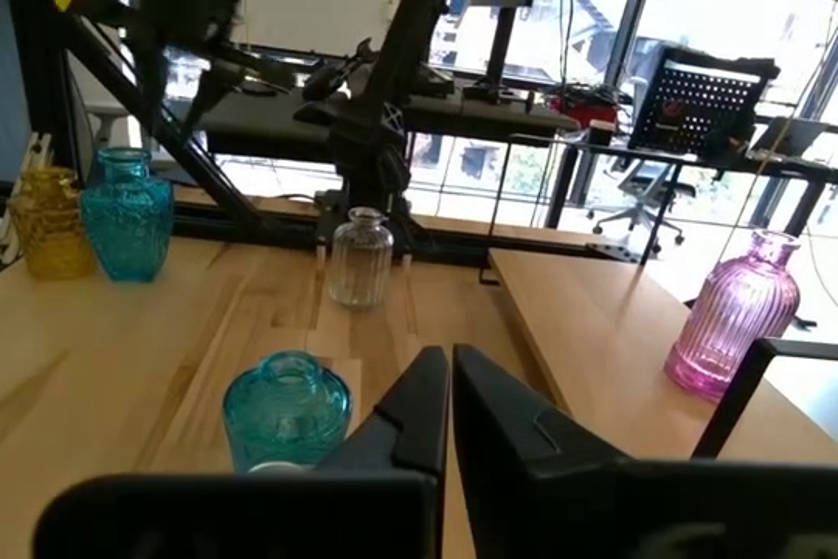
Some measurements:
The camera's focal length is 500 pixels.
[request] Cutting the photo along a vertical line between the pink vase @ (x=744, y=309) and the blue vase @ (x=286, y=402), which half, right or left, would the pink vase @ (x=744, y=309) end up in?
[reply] right
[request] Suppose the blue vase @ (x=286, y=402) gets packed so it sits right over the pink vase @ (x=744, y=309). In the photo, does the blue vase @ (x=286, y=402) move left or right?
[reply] right
